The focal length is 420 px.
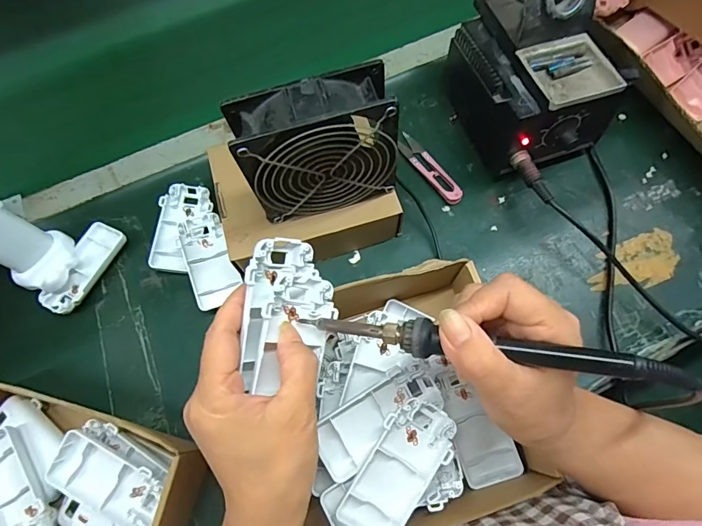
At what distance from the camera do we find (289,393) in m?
0.237

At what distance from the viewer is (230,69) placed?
857 mm

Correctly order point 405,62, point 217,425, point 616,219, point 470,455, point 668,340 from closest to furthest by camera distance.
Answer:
point 217,425
point 470,455
point 668,340
point 616,219
point 405,62

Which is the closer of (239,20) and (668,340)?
(668,340)

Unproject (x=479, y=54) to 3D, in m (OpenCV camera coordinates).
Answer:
(0.125, -0.202, 0.411)

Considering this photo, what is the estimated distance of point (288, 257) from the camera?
0.280 meters

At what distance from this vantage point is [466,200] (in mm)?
445

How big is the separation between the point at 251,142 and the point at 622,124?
421mm

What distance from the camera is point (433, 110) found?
0.490 metres

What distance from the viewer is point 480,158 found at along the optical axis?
1.518 ft

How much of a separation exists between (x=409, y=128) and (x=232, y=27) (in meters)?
0.548

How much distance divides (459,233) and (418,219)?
4.5cm

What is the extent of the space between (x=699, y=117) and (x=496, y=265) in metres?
0.285

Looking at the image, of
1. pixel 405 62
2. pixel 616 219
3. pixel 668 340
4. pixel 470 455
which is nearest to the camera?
pixel 470 455

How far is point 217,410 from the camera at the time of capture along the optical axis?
22.1cm

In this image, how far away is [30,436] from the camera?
35.4 cm

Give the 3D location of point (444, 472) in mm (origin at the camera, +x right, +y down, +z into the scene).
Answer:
(69, 156, 314)

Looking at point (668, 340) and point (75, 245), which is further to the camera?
point (75, 245)

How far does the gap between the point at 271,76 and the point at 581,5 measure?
659 mm

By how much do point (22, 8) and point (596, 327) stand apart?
2.907 feet

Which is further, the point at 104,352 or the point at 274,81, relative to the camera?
the point at 274,81

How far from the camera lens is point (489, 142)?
1.538 ft

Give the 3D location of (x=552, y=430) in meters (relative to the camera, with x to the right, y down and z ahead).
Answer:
(0.118, 0.098, 0.248)
